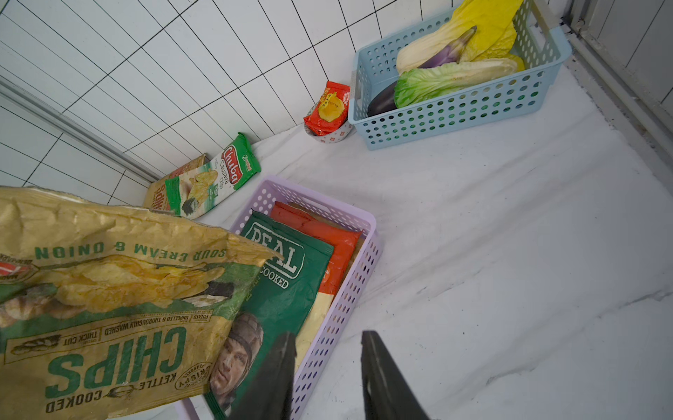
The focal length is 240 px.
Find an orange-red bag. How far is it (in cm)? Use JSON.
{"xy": [328, 117], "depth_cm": 49.4}
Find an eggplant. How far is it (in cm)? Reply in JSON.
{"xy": [382, 104], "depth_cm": 44.9}
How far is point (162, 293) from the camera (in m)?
0.249
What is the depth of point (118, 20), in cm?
47.3
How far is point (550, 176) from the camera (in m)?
0.313
